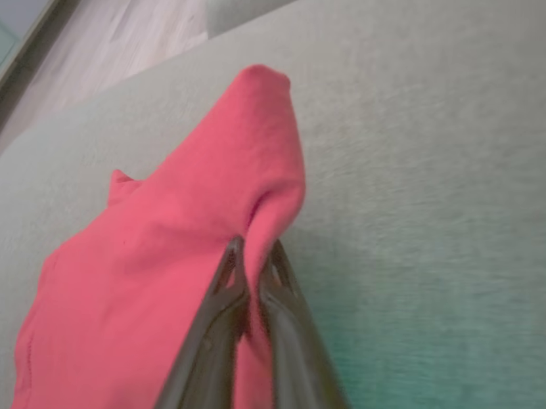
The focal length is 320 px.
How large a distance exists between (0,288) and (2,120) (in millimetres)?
2177

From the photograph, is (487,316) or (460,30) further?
(460,30)

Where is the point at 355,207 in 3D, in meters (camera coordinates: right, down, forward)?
(0.041, 0.001, 0.166)

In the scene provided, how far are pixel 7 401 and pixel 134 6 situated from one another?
77.85 inches

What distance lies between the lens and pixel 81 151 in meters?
0.344

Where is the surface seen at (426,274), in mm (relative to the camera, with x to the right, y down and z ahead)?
(65, 30, 140)

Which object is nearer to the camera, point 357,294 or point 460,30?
point 357,294

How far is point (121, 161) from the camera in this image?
0.943ft

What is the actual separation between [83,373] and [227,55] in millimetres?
279

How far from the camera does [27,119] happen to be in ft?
5.426

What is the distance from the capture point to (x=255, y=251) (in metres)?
0.085

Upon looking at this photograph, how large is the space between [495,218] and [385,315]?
0.061m

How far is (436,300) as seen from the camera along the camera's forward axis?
0.134 meters

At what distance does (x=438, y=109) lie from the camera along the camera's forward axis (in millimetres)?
174

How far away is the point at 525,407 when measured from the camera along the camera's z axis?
110mm

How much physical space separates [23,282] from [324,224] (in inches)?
11.03

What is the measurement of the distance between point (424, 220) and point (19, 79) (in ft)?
9.314

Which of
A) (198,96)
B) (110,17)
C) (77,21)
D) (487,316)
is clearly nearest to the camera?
(487,316)

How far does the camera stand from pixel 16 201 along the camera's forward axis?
367 mm

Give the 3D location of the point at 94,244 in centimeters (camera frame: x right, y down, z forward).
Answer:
(-11.0, 2.5, 19.0)

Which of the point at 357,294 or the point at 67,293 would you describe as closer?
the point at 357,294

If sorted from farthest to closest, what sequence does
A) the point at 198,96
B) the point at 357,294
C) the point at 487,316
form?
the point at 198,96, the point at 357,294, the point at 487,316

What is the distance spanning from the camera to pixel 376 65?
0.208m
